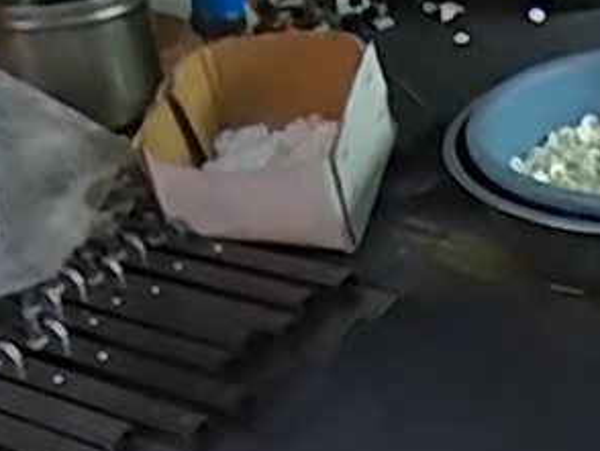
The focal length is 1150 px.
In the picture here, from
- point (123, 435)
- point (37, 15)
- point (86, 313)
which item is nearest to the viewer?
point (123, 435)

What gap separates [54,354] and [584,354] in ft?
0.95

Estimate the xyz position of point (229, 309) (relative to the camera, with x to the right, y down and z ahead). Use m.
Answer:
(-0.040, 0.048, 0.657)

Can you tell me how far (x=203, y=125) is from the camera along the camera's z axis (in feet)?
2.60

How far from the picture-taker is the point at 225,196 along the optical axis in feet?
2.35

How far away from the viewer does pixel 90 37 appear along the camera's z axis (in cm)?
88.0

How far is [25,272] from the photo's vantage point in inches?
25.40

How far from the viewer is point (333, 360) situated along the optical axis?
60.4 cm

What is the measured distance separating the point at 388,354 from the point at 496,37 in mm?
456

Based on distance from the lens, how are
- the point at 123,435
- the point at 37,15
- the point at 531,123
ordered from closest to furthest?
the point at 123,435, the point at 531,123, the point at 37,15

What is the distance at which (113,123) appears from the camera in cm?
92.9

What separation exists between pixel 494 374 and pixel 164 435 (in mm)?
171

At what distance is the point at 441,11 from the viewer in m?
1.02

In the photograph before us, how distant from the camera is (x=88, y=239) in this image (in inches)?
28.39

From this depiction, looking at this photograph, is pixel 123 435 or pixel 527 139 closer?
pixel 123 435

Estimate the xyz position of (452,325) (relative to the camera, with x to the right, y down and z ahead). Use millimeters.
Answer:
(84, 55, 630)

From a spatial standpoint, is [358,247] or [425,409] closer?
[425,409]

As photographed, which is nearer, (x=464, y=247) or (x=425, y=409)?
(x=425, y=409)

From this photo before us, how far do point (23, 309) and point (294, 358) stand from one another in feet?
0.56

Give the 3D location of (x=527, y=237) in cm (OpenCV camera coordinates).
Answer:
(14.1, 0.8, 71.0)

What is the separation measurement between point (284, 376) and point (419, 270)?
0.434 ft

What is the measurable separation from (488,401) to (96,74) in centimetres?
45.6

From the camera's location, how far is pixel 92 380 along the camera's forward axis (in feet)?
2.00
